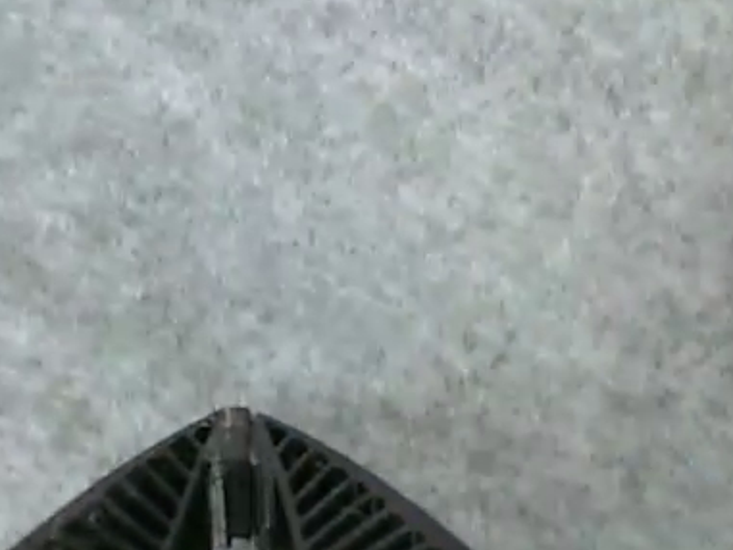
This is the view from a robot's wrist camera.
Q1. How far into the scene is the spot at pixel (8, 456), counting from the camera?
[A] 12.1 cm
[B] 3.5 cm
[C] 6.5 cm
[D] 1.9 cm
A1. [A]

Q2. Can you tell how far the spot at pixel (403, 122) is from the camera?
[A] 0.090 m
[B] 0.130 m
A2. [B]

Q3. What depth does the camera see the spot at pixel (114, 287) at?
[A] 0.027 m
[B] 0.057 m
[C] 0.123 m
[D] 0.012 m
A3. [C]

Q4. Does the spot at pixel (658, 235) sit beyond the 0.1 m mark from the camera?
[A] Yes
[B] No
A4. [A]

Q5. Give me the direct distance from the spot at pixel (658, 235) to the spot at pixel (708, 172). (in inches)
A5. 0.5 in

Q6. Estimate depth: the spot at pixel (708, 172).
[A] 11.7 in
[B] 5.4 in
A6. [B]

